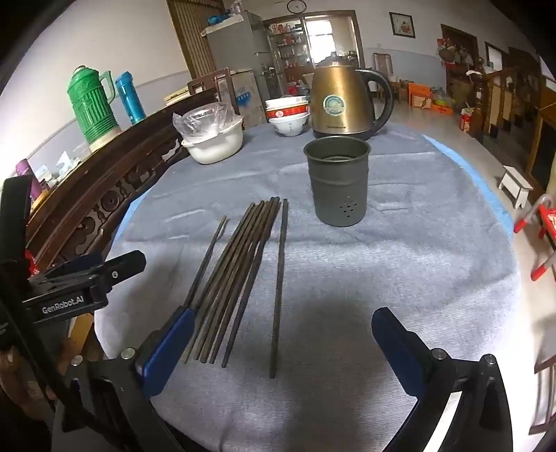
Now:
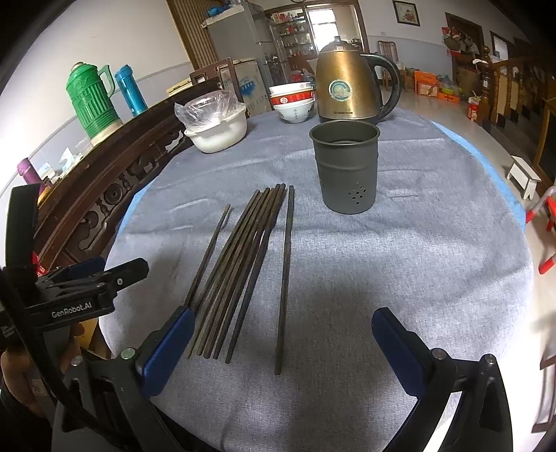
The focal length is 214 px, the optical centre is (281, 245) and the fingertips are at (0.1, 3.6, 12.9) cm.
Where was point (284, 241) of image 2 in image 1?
[278, 252]
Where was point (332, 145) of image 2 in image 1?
[325, 161]
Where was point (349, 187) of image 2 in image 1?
[340, 201]
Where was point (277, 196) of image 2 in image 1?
[272, 209]
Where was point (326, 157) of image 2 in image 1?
[319, 172]
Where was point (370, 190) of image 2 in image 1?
[361, 203]
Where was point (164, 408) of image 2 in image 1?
[160, 411]
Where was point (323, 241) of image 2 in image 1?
[315, 252]
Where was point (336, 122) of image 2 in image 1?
[329, 138]
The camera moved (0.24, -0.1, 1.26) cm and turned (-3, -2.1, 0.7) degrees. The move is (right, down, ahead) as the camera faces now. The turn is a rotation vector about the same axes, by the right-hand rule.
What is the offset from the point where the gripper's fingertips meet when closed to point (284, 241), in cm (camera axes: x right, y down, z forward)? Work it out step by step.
Same point in image 1: (278, 252)
Lens distortion: small
Corrected for the turn = (278, 252) rotated by (3, 2.1, -0.7) degrees = (286, 241)
Disparity in x = 286 − 284 = 2 px, too small to triangulate
Depth by eye ≈ 25.9 cm
Right of the camera = (x − centre x) × depth / focal length = (284 − 281) × 25.9 / 214 = 0.4 cm
Down from the camera = (y − centre y) × depth / focal length = (241 − 245) × 25.9 / 214 = -0.5 cm
Offset = (right, down, depth) − fingertips = (0.4, -0.5, 25.9) − (0.1, 3.6, 12.9) = (0.3, -4.1, 13.0) cm
Between the fingers? no
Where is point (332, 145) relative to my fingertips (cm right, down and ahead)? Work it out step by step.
Same point in image 1: (325, 161)
Lens distortion: too large to triangulate
Depth by eye ≈ 19.5 cm
Right of the camera ≈ 5.1 cm
Down from the camera ≈ -10.1 cm
Offset = (right, down, depth) − fingertips = (5.1, -10.1, 19.5) − (0.1, 3.6, 12.9) = (5.0, -13.7, 6.6) cm
Between the fingers? no
